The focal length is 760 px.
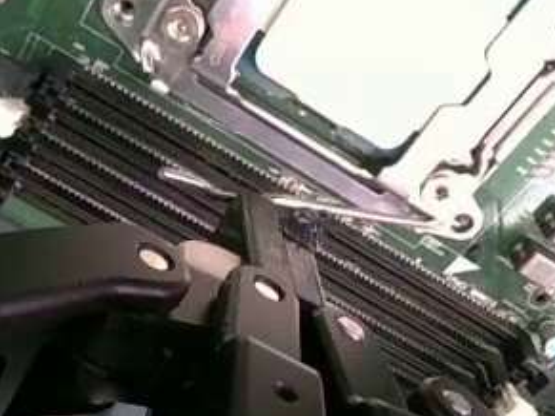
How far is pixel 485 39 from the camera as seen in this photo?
0.16 m

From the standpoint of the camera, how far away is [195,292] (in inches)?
4.60

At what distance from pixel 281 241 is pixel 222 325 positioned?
3.9cm

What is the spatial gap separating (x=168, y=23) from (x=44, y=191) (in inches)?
2.06

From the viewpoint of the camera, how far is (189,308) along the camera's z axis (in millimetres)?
112

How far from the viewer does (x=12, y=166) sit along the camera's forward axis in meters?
0.17

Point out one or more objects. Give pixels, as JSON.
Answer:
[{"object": "thin wire locking lever", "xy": [376, 216]}]

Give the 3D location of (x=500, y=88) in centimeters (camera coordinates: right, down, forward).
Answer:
(4.7, -2.5, 16.9)

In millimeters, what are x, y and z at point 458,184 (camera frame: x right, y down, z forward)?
(41, -5, 179)

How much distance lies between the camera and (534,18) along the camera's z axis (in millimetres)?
161

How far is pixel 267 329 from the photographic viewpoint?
0.11m

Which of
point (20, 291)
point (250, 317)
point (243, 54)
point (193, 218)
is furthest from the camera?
point (193, 218)

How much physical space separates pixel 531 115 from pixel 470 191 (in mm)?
21

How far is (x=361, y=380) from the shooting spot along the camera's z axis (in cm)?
11.0

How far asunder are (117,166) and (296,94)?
0.05 metres

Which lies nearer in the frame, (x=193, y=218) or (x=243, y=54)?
(x=243, y=54)

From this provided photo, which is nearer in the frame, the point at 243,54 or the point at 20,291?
the point at 20,291

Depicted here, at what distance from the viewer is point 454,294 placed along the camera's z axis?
0.20 m
